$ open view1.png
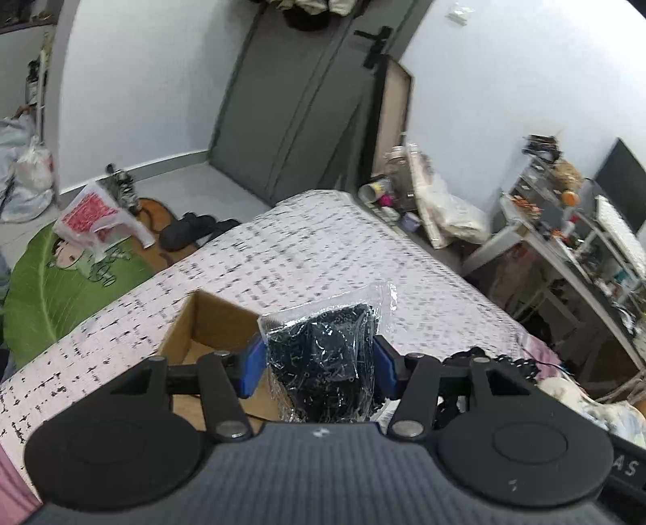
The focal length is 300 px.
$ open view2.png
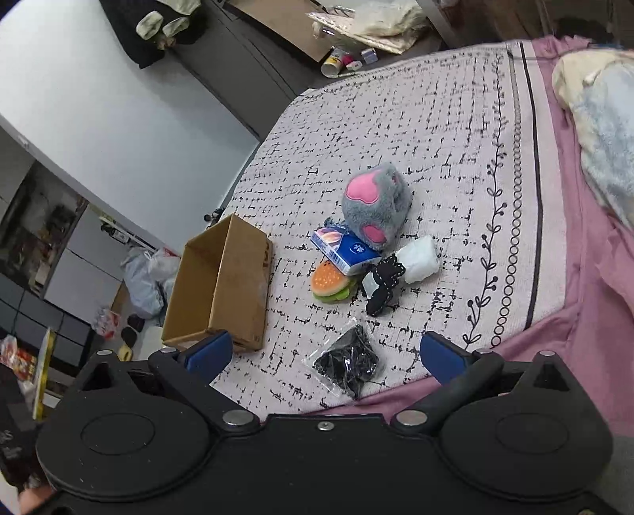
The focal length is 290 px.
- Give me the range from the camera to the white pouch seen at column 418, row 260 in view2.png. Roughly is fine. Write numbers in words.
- Two hundred ninety-one millimetres.
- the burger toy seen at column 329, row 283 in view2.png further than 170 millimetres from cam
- Yes.
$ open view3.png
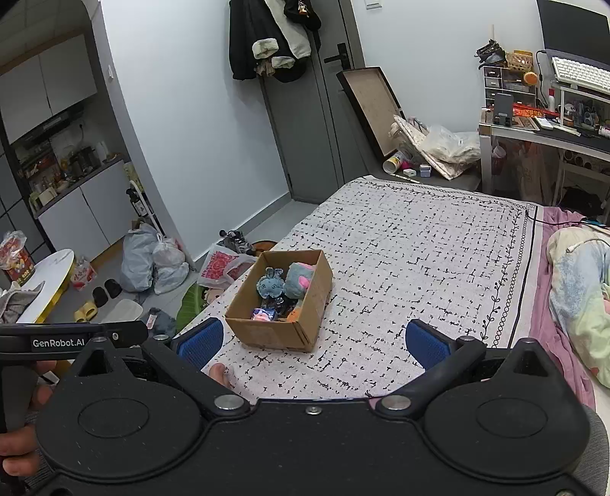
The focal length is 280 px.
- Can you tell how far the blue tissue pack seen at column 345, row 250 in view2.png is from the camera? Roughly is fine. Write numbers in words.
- Three hundred thirty-five millimetres.
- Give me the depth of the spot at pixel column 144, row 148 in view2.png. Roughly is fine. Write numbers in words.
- One thousand two hundred sixty-four millimetres.
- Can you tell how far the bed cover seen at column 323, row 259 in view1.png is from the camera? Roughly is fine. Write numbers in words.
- Five hundred sixty-five millimetres.
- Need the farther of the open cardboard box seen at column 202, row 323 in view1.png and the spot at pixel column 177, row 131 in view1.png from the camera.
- The spot at pixel column 177, row 131 in view1.png.
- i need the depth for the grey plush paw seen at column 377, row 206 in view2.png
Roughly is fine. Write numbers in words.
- Three hundred eighteen millimetres.
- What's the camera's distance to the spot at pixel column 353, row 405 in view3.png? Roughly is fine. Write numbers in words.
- Fifty-seven millimetres.
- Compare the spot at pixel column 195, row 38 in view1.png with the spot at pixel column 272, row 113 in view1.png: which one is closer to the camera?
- The spot at pixel column 195, row 38 in view1.png.
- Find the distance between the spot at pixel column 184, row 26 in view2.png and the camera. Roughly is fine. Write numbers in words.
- Nine hundred twenty-five millimetres.
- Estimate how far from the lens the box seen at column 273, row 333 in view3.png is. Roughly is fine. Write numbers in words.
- Four hundred ninety-four millimetres.
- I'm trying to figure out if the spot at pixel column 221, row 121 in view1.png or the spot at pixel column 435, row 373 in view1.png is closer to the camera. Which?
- The spot at pixel column 435, row 373 in view1.png.
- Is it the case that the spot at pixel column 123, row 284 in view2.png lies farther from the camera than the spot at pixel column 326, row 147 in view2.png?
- Yes.
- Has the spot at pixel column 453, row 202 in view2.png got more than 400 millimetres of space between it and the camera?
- No.
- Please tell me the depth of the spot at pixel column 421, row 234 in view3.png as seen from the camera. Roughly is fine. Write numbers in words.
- Seven hundred eleven millimetres.
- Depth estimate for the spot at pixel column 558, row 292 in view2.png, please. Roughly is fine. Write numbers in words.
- Two hundred twenty-one millimetres.
